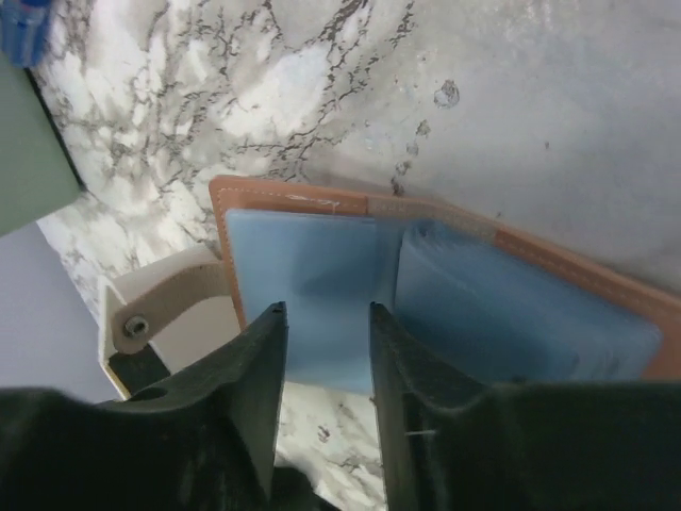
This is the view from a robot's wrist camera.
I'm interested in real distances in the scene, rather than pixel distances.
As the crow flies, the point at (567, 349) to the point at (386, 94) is 0.088 m.
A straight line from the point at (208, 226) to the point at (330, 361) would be 0.119 m long.
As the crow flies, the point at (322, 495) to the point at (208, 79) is 0.318 m.
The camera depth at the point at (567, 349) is 0.099 m.
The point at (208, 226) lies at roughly 0.251 m from the camera.
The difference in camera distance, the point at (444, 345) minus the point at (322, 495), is -0.211 m.
